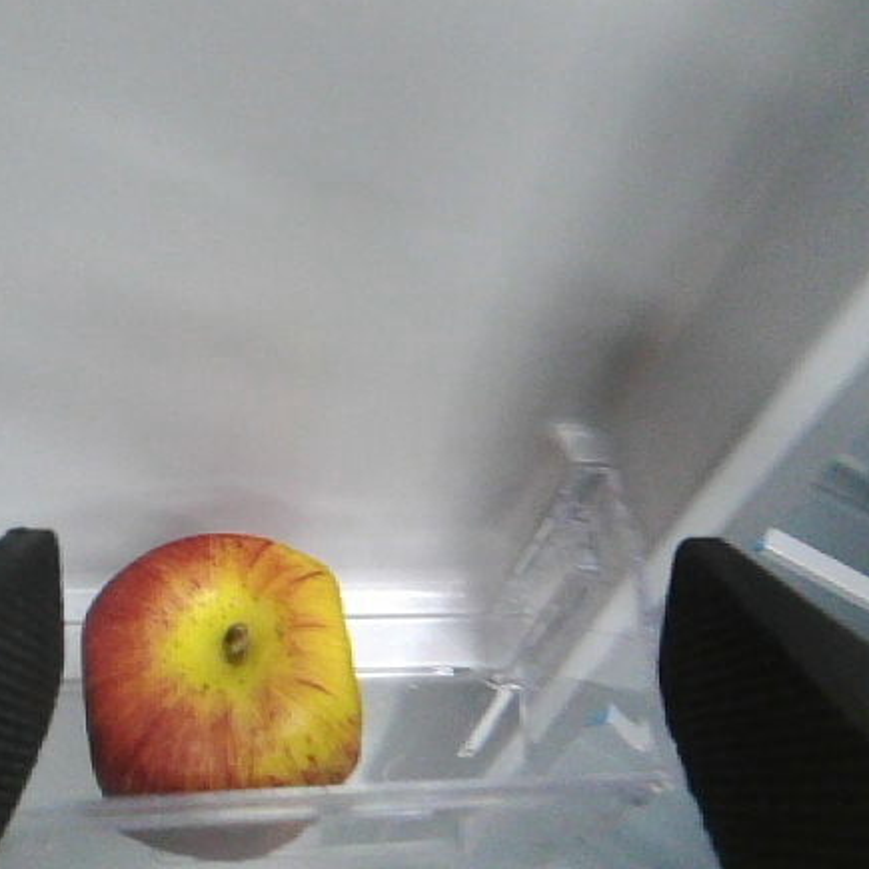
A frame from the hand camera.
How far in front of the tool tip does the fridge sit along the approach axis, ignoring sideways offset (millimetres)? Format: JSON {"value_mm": 113}
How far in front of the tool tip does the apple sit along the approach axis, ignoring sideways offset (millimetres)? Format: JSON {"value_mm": 79}
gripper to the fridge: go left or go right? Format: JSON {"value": "right"}
